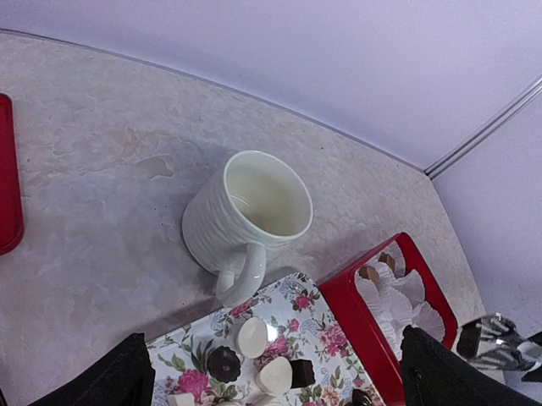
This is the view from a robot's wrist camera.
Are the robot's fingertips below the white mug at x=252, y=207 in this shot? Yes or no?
Yes.

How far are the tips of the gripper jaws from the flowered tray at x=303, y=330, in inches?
Estimated at 8.4 inches.

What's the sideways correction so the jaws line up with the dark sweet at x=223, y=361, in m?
About 0.039 meters to the left, I think.

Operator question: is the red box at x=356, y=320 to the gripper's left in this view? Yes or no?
no

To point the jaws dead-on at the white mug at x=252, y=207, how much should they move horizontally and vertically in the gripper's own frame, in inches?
To line the gripper up with the white mug at x=252, y=207 in its own frame, it should move 0.8 inches to the left and 2.0 inches down.

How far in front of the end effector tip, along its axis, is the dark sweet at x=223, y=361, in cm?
7.1 centimeters more.

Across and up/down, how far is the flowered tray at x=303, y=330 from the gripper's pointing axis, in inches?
Go 1.3 inches to the right and 6.2 inches down.

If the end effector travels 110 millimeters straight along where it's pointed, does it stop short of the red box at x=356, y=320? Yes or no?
yes

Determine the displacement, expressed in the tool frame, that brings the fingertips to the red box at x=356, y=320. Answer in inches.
The fingertips will meet the red box at x=356, y=320 after a gripper-frame move of 3.5 inches to the right, 5.8 inches down and 5.5 inches forward.

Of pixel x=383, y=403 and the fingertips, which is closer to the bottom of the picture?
Pixel x=383, y=403 is nearer the bottom of the picture than the fingertips.

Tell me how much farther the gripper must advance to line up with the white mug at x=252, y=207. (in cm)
Looks like 21.0 centimeters.

